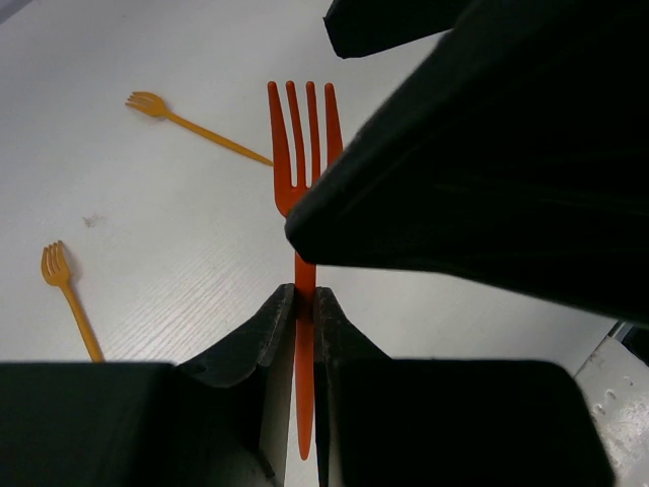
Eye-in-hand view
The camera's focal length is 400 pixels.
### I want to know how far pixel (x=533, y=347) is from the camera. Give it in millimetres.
368 mm.

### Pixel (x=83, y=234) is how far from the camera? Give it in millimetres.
390 mm.

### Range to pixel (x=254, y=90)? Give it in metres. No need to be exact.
0.42 m.

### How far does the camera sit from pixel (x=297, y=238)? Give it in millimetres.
73 mm.

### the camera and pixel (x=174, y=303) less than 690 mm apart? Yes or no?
Yes.

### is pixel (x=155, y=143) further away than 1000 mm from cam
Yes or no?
No.

